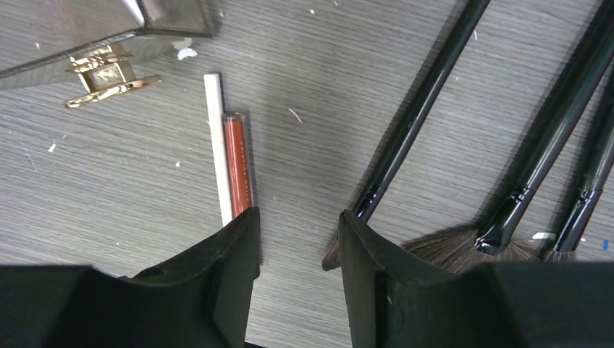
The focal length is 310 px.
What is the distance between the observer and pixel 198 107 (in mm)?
172

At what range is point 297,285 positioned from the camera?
0.693ft

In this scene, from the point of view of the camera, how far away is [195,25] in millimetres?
138

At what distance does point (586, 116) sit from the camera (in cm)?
15.6

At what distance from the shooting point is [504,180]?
0.172 metres

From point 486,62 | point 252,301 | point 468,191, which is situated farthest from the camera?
point 252,301

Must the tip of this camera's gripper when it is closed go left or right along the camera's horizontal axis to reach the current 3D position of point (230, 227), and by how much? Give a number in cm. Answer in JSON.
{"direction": "left", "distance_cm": 2.4}

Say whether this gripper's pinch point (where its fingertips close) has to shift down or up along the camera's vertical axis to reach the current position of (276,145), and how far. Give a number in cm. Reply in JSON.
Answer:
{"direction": "up", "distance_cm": 3.6}

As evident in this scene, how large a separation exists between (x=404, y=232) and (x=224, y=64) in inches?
5.51

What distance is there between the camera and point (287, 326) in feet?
0.742

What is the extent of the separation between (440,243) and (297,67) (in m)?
0.130

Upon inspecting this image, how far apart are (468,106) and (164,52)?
0.159 meters

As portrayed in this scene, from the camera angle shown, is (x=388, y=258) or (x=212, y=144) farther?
(x=212, y=144)

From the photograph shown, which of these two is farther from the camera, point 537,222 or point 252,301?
point 252,301

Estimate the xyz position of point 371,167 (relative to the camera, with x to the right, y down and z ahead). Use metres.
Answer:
(0.038, -0.006, 0.177)

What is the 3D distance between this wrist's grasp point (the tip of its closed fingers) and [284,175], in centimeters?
3.9

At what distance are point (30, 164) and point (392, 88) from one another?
0.730ft

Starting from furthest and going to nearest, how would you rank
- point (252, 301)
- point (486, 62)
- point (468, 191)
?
1. point (252, 301)
2. point (468, 191)
3. point (486, 62)

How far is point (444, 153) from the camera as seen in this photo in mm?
169

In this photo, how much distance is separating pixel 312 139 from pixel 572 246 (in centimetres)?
15.8

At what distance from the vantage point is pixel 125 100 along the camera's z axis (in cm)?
17.4

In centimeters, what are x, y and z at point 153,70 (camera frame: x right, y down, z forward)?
(-8.0, -5.7, 16.6)

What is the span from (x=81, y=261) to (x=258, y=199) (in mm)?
142

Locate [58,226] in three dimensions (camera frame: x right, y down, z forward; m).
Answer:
(-0.166, 0.033, 0.210)

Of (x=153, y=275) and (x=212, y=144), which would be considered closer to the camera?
(x=153, y=275)

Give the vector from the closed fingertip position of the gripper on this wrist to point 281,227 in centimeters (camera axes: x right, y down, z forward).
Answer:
(-1.1, 1.3, 4.6)

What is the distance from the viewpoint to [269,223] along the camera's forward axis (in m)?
0.195
